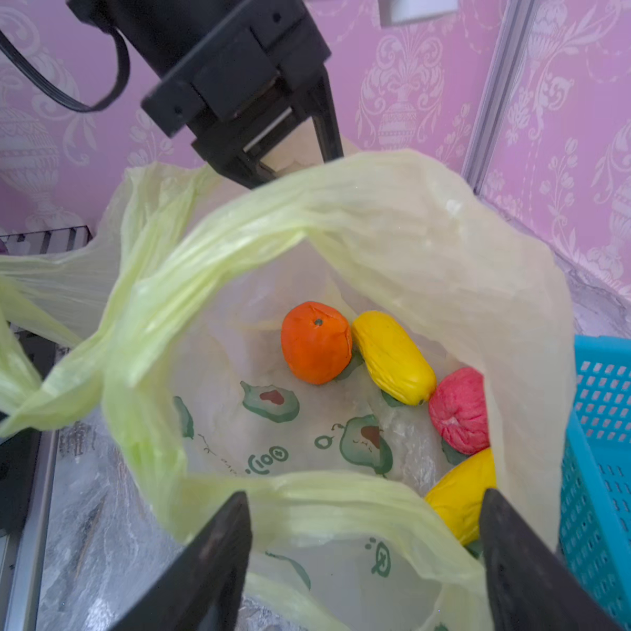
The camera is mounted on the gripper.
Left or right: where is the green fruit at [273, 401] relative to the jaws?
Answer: From what I can see, left.
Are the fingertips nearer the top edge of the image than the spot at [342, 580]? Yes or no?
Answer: Yes.
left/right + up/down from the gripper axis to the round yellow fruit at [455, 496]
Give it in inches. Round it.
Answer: Move the gripper 3 inches right and 6 inches down.
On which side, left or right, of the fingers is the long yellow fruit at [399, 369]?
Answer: Right for the long yellow fruit at [399, 369].
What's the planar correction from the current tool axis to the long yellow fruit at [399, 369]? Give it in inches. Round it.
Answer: In gripper coordinates, pointing the fingers straight at the long yellow fruit at [399, 369] calls for a shift of 2 inches right and 5 inches down.
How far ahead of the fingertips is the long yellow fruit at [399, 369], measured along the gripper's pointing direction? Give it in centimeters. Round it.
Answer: Close to 22 centimeters.
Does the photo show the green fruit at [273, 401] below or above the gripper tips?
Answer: The green fruit at [273, 401] appears above the gripper tips in the photo.
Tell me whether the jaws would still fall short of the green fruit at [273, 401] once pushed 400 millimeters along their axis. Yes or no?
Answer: no
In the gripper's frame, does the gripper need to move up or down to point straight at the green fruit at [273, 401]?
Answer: For pointing at the green fruit at [273, 401], the required vertical shift in the end effector's frame is down.
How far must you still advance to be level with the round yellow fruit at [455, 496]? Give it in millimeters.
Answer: Approx. 113 millimeters.
